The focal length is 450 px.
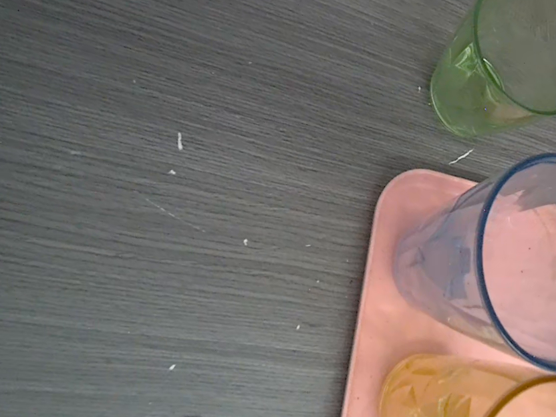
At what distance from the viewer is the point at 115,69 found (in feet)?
0.979

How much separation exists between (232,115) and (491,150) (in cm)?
18.7

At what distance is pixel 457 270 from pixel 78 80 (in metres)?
0.235

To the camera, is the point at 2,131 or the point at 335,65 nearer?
the point at 2,131

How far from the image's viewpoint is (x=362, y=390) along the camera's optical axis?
0.282 m

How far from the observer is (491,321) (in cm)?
15.3

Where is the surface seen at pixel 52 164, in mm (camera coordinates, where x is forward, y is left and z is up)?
(290, 113, 23)

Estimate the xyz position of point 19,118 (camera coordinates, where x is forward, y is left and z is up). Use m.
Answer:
(0.292, 0.129, 0.046)

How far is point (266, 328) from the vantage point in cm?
28.6

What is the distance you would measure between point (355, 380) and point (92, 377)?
0.140m

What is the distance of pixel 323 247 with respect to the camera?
29.4cm

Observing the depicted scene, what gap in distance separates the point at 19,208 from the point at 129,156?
0.180ft

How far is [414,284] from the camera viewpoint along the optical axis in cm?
23.9

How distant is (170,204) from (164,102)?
0.057m

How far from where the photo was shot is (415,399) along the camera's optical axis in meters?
0.214

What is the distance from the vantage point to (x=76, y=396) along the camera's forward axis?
0.277 metres

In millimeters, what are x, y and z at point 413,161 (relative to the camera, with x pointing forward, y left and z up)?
(307, -97, 31)

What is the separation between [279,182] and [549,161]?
0.563ft

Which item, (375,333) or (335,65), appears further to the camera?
(335,65)

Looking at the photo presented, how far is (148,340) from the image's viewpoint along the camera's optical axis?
0.282 m

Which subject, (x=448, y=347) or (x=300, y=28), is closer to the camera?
(x=448, y=347)
